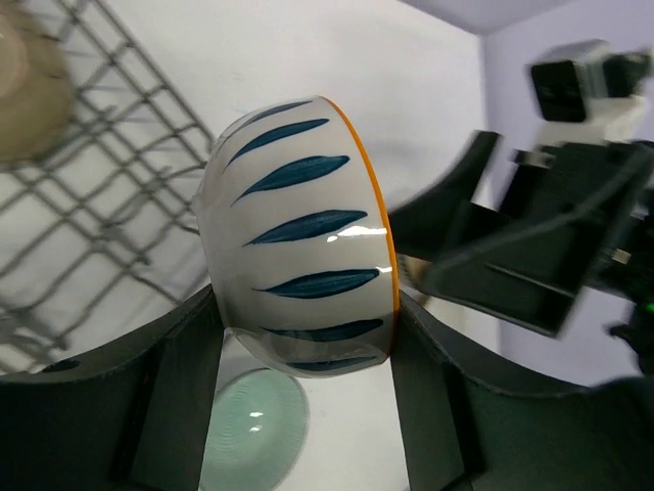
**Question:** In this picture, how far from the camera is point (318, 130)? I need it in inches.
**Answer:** Depth: 4.8in.

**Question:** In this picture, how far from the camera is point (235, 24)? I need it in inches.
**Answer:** Depth: 15.2in.

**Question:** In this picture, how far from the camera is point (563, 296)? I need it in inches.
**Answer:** Depth: 7.8in.

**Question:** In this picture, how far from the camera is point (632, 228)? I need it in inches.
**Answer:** Depth: 9.7in.

